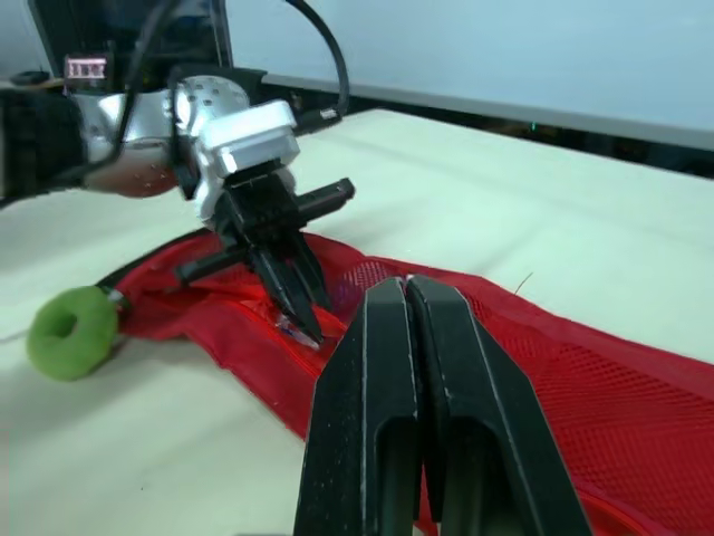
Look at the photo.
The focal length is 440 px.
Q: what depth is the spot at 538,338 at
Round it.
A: 10 inches.
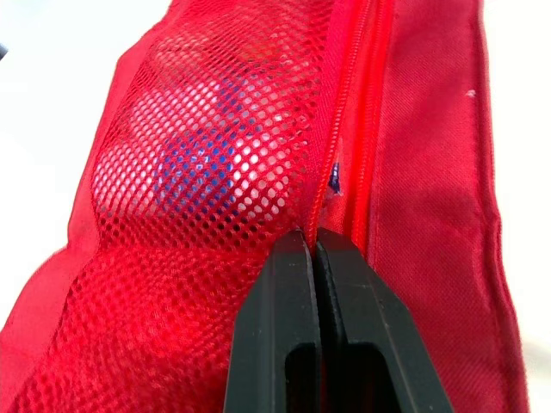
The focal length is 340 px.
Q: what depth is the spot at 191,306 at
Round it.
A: 4 inches.
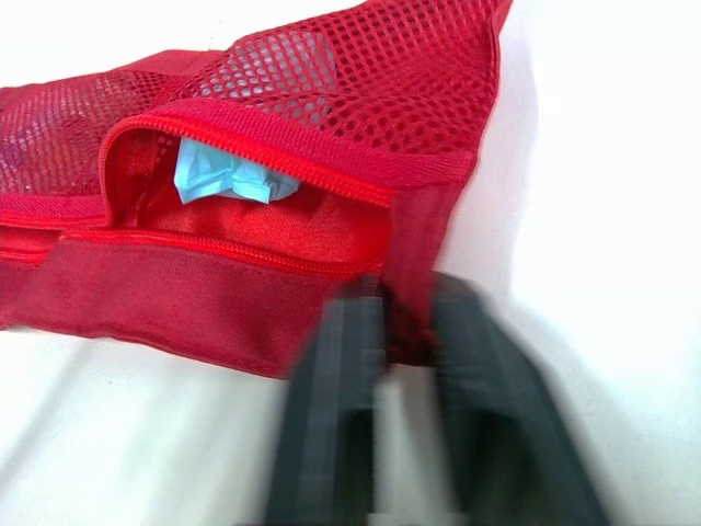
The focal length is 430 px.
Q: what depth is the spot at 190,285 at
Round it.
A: 5 inches.
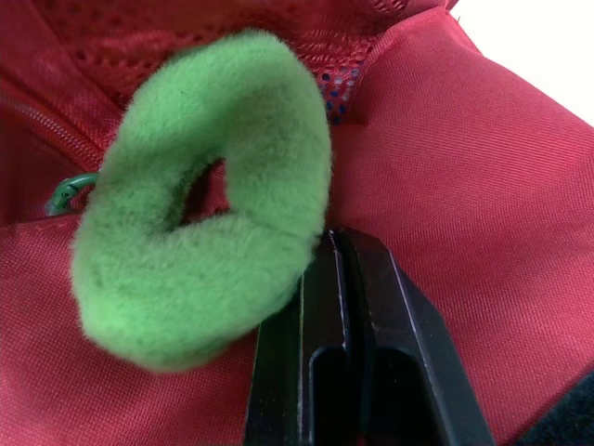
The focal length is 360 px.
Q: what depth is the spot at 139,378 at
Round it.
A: 3 inches.
